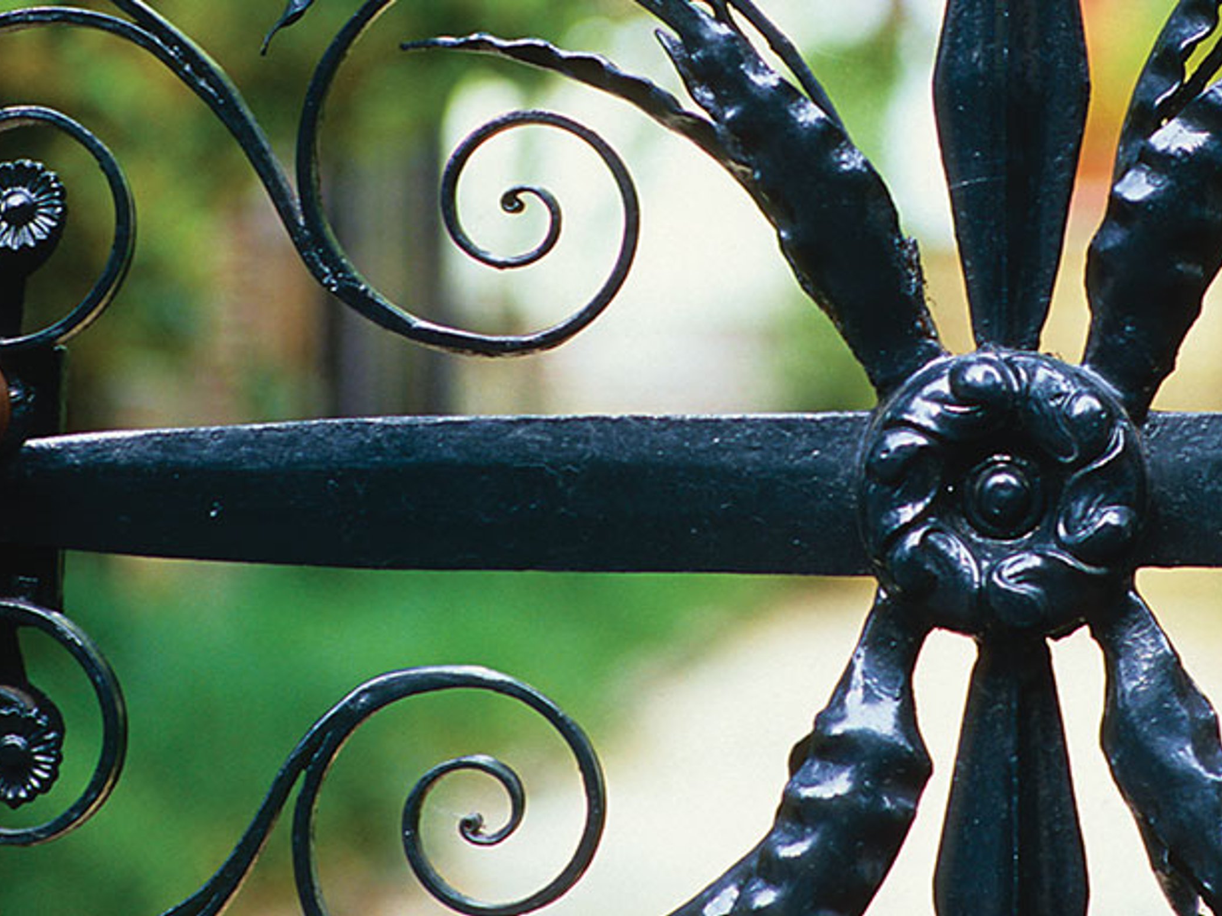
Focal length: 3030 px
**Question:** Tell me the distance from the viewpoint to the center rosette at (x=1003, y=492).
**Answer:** 40.0 inches

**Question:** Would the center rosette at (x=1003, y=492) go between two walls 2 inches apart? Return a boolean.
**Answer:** False

